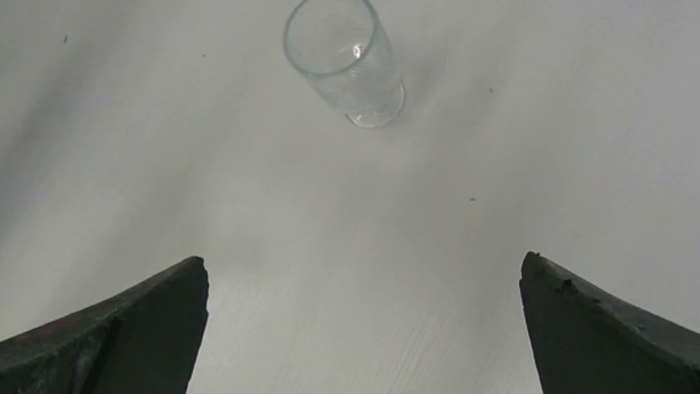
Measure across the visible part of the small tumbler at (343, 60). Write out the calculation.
Actual size ≈ 6.2 cm
Endpoints: (307, 79), (388, 39)
Size in the image = √((388 - 307)² + (79 - 39)²) = 90 px
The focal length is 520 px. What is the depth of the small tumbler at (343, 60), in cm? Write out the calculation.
Depth = focal length · actual size / size in the image = 520 · 6.2 / 90 = 35.8 cm
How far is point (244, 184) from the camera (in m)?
0.466
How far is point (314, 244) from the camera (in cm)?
43.6
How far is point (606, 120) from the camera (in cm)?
40.0
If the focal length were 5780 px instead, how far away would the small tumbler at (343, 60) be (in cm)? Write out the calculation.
Depth = focal length · actual size / size in the image = 5780 · 6.2 / 90 = 398.2 cm
